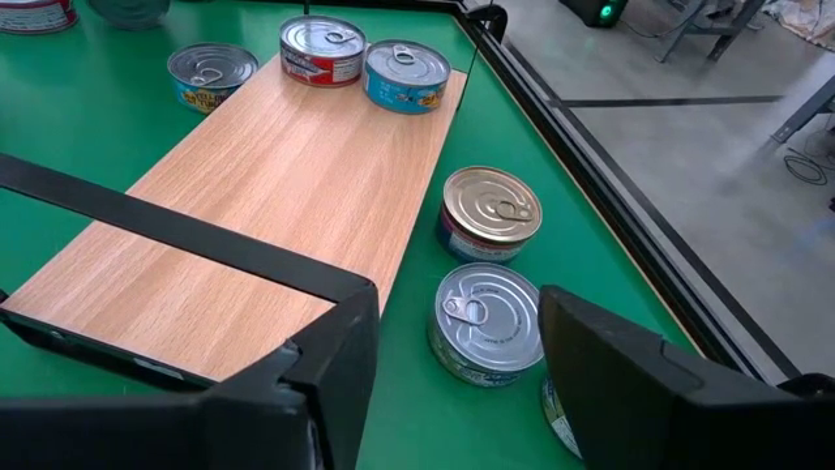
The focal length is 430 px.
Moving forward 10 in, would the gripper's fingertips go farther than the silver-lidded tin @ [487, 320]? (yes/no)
Yes
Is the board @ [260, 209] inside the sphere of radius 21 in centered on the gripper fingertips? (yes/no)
Yes
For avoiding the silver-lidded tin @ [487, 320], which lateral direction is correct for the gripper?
Left
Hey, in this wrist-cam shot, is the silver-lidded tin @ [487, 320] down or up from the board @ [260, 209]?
Down
